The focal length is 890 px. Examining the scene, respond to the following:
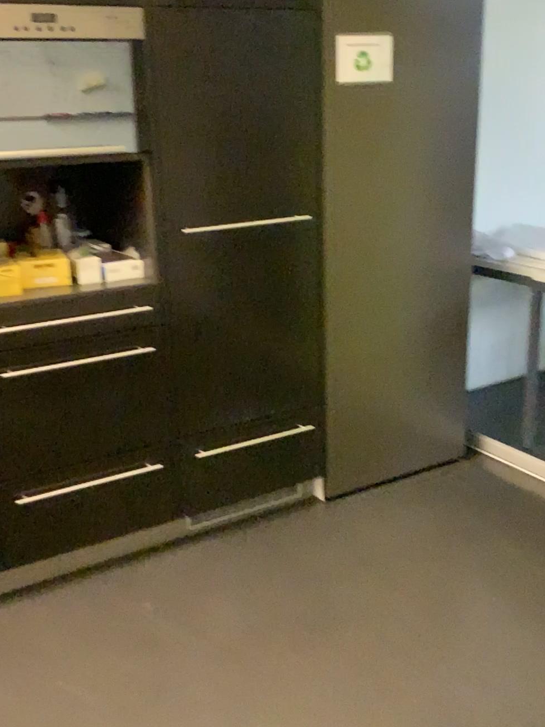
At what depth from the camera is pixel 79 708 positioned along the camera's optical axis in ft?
7.19

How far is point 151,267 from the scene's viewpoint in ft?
8.69

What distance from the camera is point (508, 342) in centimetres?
443

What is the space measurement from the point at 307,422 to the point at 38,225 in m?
1.11

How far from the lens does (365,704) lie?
218cm

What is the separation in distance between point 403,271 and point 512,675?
143 cm

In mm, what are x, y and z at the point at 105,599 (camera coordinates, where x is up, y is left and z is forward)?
(-700, 496, 2661)

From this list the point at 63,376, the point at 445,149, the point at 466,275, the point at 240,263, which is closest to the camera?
the point at 63,376

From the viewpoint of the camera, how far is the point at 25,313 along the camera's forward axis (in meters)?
2.47

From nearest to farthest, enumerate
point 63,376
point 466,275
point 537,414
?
1. point 63,376
2. point 466,275
3. point 537,414

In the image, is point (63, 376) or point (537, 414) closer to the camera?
point (63, 376)

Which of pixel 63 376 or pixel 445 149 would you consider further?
pixel 445 149

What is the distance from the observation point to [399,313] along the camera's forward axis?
3195mm

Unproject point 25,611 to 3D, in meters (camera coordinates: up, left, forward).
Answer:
(-0.72, 0.72, 2.61)

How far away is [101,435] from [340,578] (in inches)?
33.4

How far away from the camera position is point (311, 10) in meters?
2.69

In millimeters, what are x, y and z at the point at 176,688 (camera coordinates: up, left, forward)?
(-817, 241, 2260)

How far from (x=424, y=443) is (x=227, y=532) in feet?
2.92

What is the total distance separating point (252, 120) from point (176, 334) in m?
0.69

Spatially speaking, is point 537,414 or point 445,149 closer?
point 445,149

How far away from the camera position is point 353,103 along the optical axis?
2859 mm

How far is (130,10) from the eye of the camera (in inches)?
94.6

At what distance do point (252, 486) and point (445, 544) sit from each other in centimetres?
67
